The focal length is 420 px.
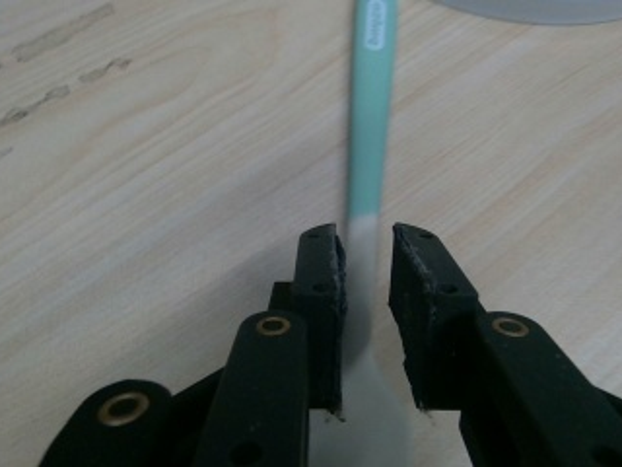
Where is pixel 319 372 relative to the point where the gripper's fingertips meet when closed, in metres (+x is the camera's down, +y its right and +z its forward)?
(0.018, -0.013, -0.034)

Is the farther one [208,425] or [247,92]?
[247,92]

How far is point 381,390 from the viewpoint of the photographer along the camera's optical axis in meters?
0.117

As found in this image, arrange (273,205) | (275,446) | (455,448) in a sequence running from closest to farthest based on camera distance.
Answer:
(275,446), (455,448), (273,205)

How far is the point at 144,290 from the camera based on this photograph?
0.126 meters

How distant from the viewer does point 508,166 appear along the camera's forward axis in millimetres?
139

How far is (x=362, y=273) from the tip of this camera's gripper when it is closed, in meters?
0.004

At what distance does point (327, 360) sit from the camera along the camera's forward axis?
0.257 ft

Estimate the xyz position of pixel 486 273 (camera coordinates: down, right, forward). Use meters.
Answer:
(0.012, 0.054, 0.127)

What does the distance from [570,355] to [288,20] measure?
149 mm

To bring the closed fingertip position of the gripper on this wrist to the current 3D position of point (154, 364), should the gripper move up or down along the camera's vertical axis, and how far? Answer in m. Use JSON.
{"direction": "down", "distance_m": 0.029}

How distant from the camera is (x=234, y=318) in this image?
0.405 feet

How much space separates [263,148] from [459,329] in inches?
3.61

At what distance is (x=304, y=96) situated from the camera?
0.487ft

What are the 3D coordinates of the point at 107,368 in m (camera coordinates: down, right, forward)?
(0.038, -0.056, 0.119)

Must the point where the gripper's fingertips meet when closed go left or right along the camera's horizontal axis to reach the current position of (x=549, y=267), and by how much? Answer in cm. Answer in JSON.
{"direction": "right", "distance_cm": 6.0}

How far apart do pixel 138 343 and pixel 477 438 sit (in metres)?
0.093

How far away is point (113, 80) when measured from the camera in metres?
0.151

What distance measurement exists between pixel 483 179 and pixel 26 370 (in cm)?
14.8

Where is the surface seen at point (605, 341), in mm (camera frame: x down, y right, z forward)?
(32, 87, 120)

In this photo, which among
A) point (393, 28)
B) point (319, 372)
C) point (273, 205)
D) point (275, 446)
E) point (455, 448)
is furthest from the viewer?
point (393, 28)

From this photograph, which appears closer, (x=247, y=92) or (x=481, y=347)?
(x=481, y=347)

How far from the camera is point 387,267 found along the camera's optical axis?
0.113 metres

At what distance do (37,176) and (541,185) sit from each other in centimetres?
16.5

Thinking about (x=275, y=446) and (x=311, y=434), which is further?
(x=311, y=434)

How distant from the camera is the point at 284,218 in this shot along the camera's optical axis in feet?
0.438

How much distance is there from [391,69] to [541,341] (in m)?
0.115
